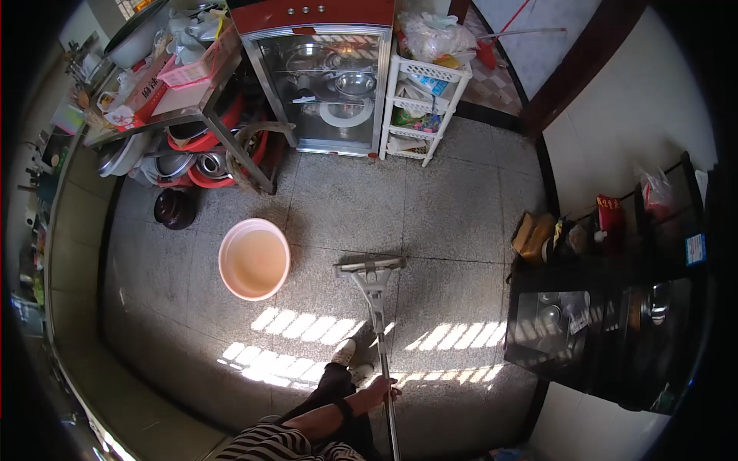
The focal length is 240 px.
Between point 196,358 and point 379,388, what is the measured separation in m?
1.287

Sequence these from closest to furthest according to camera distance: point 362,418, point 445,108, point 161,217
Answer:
point 362,418, point 445,108, point 161,217

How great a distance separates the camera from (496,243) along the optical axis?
119.9 centimetres

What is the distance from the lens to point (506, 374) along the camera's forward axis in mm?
1015

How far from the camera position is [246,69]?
727 millimetres

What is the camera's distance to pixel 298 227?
120.9cm

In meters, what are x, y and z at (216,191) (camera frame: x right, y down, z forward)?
(-0.914, -0.208, 1.250)

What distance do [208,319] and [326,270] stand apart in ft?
2.556

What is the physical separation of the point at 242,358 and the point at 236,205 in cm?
88.5

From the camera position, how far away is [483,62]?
159.5cm

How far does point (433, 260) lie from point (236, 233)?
3.233 feet

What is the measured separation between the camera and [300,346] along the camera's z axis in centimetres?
105.4

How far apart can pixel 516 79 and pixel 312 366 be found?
2.670m

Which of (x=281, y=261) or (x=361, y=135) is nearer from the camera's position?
(x=281, y=261)

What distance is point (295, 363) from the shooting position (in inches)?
40.67

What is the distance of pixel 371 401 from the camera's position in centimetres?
41.5

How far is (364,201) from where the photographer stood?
1.239 metres

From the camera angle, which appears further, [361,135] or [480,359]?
[361,135]

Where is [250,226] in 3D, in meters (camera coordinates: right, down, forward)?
(-0.532, 0.006, 1.023)

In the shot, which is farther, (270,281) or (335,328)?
(335,328)

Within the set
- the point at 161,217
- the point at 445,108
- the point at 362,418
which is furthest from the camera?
the point at 161,217

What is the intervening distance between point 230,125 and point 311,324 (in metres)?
0.999

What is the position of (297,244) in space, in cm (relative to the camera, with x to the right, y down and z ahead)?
(-33.9, 10.0, 117.4)
